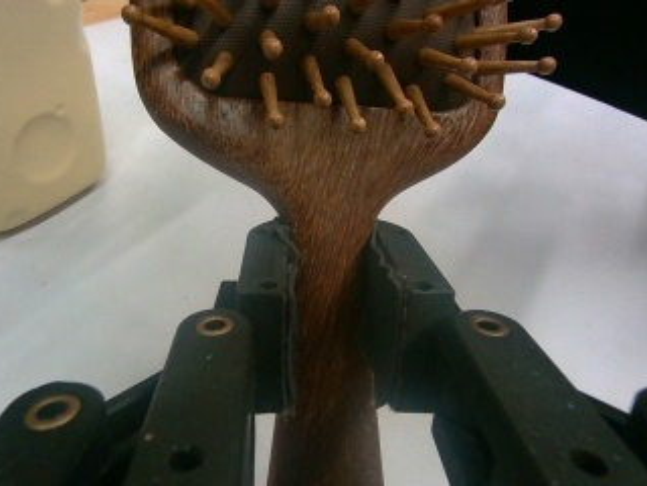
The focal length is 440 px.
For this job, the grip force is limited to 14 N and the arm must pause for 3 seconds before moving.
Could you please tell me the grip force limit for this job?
14 N

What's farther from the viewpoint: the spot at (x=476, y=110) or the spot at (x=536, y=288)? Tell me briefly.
The more distant is the spot at (x=536, y=288).

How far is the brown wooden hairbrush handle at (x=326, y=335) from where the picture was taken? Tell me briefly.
About 9.1 cm.

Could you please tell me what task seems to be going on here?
The gripper seems to be grasping a wooden hairbrush by its handle.

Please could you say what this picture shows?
The picture shows a brown wooden hairbrush held between the dark jaws of a gripper above a white surface.

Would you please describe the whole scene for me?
A dark two-jawed gripper is closed around the handle of a brown wooden hairbrush with wooden bristles. Behind it is a white surface, with a cream-coloured object with a round dent at the left. A black area is visible in the upper right corner.

